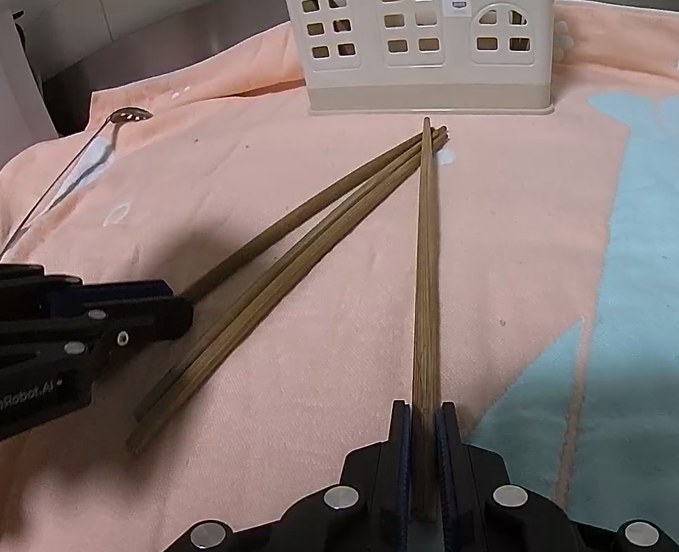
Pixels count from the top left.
Between the spot at pixel column 416, row 222 and the spot at pixel column 456, row 291, which is nearer the lens?
Options: the spot at pixel column 456, row 291 | the spot at pixel column 416, row 222
the spot at pixel column 456, row 291
How far away does the spot at pixel column 626, row 286 sit from the point where this was shot?
Options: 0.242 m | 0.141 m
0.141 m
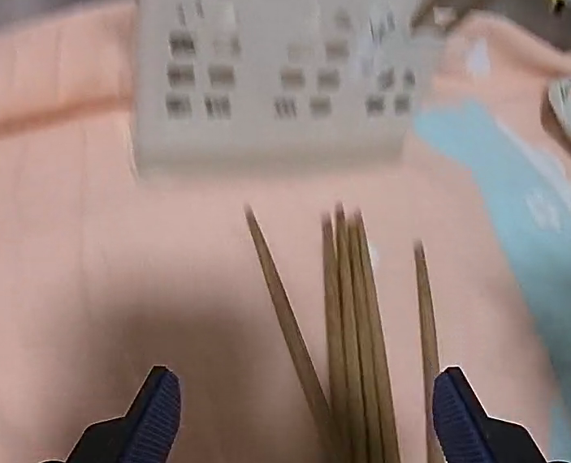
Between the spot at pixel column 307, row 435 and the spot at pixel column 519, row 9, which is nearer the lens?
Options: the spot at pixel column 307, row 435 | the spot at pixel column 519, row 9
the spot at pixel column 307, row 435
How far away does the spot at pixel column 450, row 49 sit from the point where this was shot?
Options: 0.795 m | 1.402 m | 0.451 m | 2.473 m
0.451 m
